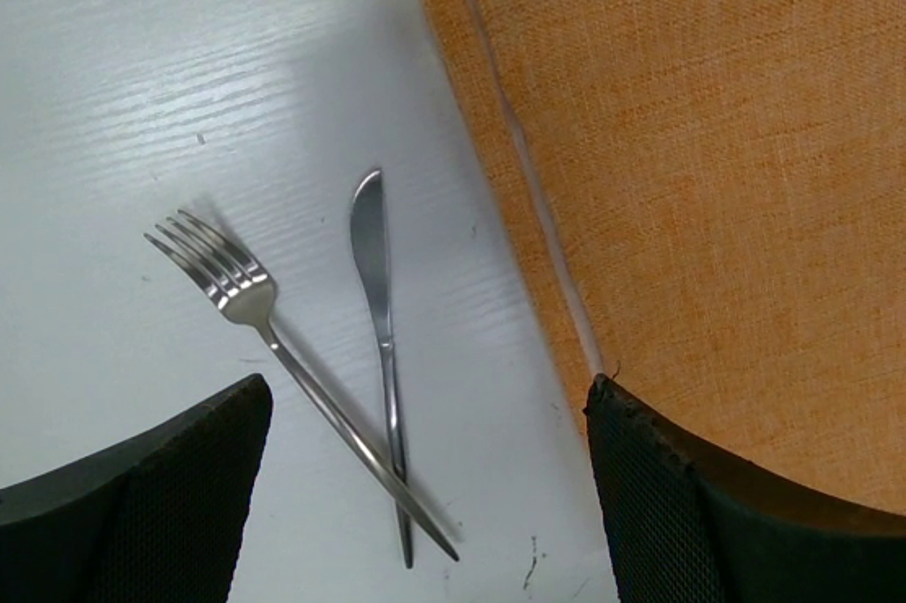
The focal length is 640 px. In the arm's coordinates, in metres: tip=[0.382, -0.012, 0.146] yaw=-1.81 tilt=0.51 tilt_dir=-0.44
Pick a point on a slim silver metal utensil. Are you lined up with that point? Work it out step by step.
Slim silver metal utensil: at (224, 269)
Spot straight below the gripper: (403, 232)
Gap right in the image ≈ -0.076 m
Gap up in the image ≈ -0.013 m
Image right, in the arm's axes = (cos(yaw), sin(yaw)) = (cos(-1.81), sin(-1.81)) = (-0.237, -0.972)
Image up, in the arm's axes = (-sin(yaw), cos(yaw)) = (0.972, -0.237)
Move = gap right · image right + gap up · image up = -0.076 · (-0.237, -0.972) + (-0.013) · (0.972, -0.237) = (0.005, 0.077) m
New position = tip + move = (0.382, -0.012) + (0.005, 0.077) = (0.387, 0.065) m
Distance to move = √(0.005² + 0.077²) = 0.077 m
Lined up (within 0.02 m)? 0.077 ≥ 0.02, so no
